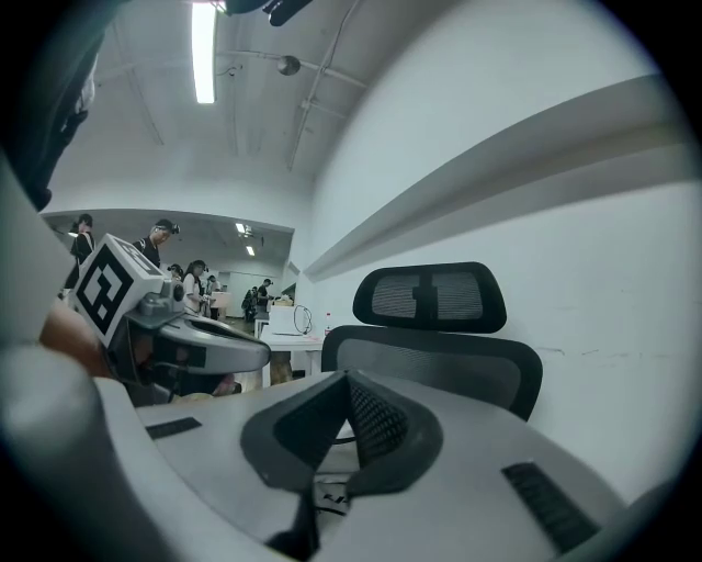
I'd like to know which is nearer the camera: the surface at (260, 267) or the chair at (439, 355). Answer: The chair at (439, 355).
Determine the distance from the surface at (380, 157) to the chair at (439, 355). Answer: 0.87 metres.
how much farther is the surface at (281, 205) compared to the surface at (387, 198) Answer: 1.47 metres.
